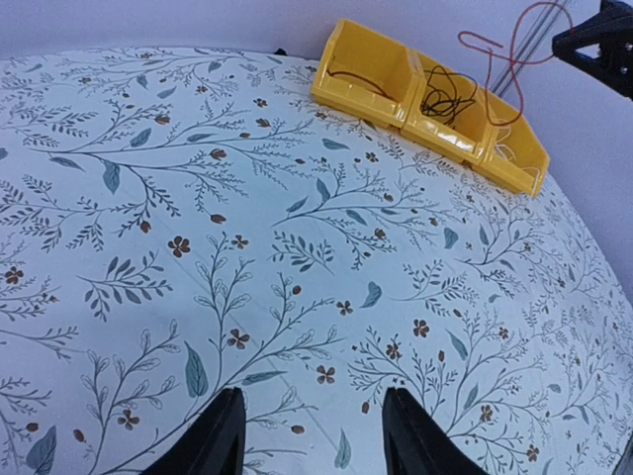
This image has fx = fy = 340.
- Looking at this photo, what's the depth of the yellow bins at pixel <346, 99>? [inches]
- 14.7 in
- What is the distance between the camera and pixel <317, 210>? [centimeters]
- 29.6 cm
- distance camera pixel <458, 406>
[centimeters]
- 22.5 cm
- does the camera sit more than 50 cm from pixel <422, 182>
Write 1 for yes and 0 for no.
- 0
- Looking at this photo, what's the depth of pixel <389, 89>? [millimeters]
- 456 mm
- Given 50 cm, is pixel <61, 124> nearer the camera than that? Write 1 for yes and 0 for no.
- 1
